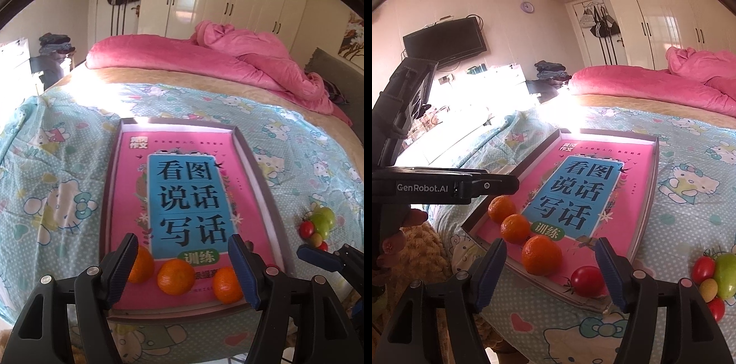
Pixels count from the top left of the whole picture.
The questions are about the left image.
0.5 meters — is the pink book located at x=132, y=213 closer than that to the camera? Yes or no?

yes

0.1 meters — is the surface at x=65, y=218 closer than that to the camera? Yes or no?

no

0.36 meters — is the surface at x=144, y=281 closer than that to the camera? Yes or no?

yes

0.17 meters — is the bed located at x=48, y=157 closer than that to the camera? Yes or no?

no

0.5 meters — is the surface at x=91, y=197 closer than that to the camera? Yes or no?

yes

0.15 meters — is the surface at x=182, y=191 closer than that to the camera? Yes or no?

no

